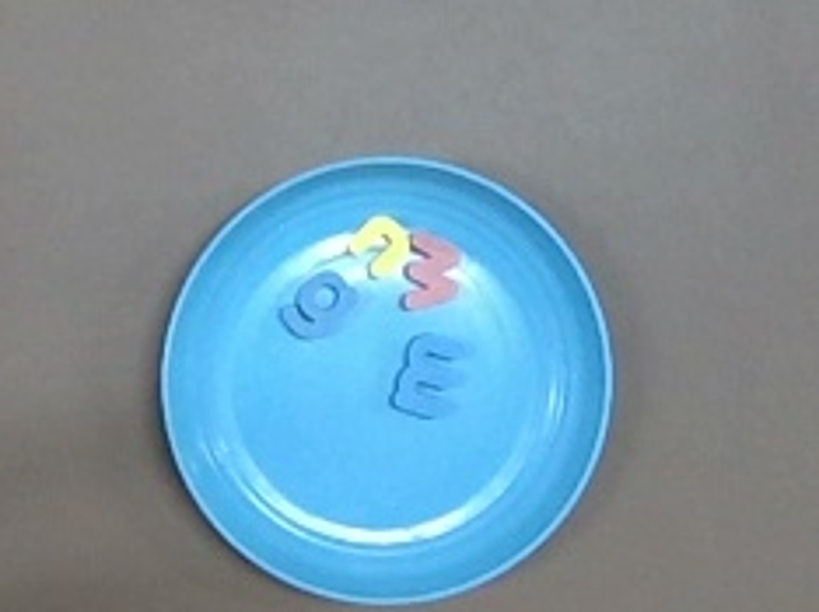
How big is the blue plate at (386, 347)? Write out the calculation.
True size ≈ 19.6 cm
Edge pixels: (229, 540), (543, 226)
Apparent size = sqrt((543 - 229)^2 + (540 - 226)^2) = 444 px
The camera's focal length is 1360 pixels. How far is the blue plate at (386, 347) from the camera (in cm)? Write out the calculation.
Distance = focal length * true size / apparent size = 1360 * 19.6 / 444 = 60.0 cm
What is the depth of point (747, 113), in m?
0.613
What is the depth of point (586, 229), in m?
0.615
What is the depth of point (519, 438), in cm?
61.0
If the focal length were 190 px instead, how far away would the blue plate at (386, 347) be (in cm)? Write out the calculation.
Distance = focal length * true size / apparent size = 190 * 19.6 / 444 = 8.4 cm
